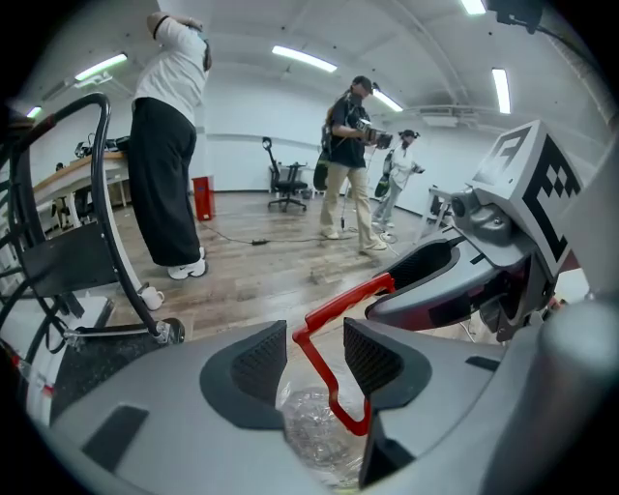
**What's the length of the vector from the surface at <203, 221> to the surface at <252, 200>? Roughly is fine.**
1.4 metres.

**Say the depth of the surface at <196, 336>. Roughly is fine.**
0.5 metres.

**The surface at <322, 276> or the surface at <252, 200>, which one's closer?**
The surface at <322, 276>.

